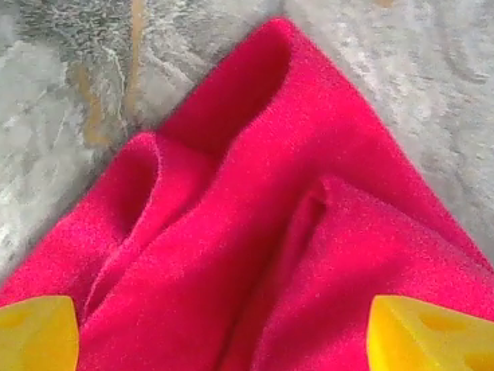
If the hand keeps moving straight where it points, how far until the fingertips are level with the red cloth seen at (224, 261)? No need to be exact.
about 5 cm

